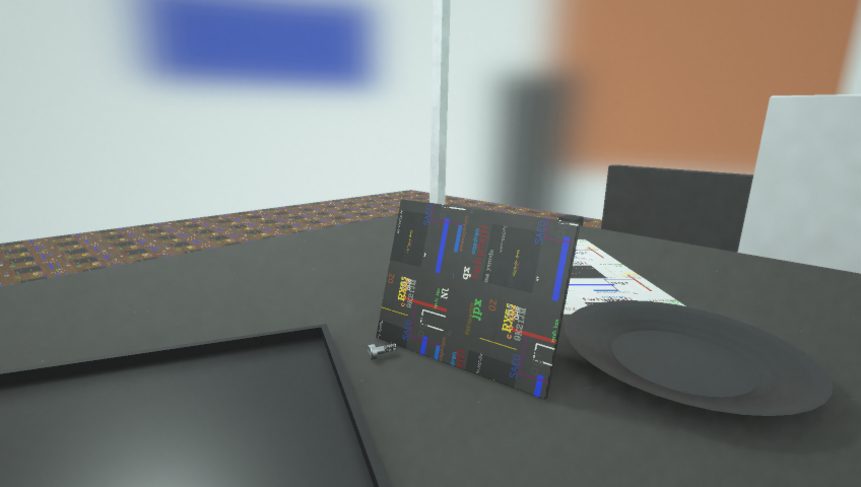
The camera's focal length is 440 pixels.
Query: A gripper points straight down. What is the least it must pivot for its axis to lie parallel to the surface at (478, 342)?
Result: 17 deg.
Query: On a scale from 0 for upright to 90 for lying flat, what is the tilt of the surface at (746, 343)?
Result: 69 deg.
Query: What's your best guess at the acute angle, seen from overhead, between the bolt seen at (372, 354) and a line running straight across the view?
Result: 27 deg.
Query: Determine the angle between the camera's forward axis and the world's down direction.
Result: 75 deg.
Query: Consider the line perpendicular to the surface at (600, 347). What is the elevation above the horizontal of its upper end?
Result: 67 deg.
